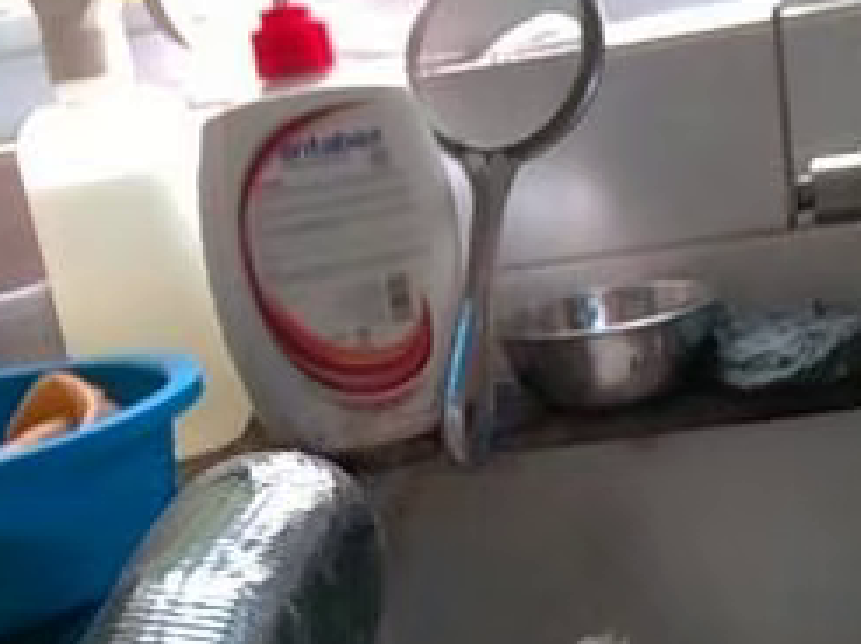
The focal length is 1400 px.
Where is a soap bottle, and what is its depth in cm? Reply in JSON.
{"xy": [327, 190], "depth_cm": 50.7}
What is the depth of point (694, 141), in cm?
55.1
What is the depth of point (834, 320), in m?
0.528
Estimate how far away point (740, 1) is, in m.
0.614
